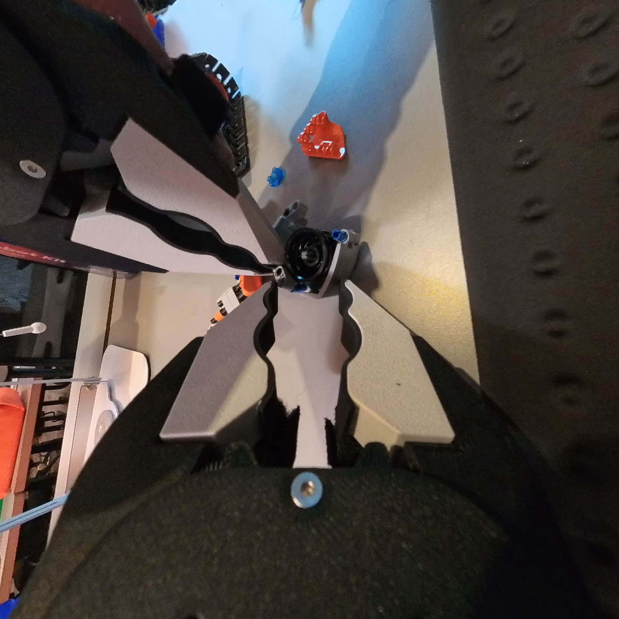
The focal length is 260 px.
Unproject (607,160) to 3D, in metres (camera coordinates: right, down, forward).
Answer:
(0.100, -0.050, 0.087)

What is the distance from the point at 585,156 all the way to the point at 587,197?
15 mm

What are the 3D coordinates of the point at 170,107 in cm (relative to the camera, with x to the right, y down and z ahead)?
(-4.2, -6.1, 7.9)

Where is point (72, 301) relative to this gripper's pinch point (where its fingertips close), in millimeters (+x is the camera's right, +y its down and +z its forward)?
(-1108, -23, 1062)

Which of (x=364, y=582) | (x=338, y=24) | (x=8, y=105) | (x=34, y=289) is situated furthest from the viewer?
(x=34, y=289)

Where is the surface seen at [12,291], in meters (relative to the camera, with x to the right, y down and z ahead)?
(-1.215, -0.073, 1.062)

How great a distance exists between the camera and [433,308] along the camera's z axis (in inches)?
5.21

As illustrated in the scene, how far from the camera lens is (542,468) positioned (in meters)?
0.09

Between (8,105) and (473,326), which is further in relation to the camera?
(473,326)

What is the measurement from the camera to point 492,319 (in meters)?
0.10

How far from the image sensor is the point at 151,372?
1.017ft

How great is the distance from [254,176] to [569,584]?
27.6 cm

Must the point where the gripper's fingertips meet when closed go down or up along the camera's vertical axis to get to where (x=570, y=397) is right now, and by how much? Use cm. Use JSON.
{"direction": "down", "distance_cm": 4.4}

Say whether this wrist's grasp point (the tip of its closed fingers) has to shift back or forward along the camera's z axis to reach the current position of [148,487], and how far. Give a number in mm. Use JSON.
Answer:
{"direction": "back", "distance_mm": 99}

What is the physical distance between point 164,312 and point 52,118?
267mm

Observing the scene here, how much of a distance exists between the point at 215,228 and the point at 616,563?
0.580 feet

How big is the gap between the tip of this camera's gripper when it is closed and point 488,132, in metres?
0.11

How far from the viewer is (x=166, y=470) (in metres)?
0.06

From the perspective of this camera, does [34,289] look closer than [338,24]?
No

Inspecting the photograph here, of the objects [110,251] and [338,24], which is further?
[338,24]

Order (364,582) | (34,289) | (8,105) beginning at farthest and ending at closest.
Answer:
(34,289)
(8,105)
(364,582)

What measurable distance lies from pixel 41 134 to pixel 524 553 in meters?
0.15

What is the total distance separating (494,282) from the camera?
105mm

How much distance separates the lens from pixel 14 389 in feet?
4.47

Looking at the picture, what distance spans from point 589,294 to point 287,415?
0.530 ft

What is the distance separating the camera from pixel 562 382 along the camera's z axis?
0.285 feet

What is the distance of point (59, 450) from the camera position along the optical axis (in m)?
1.49
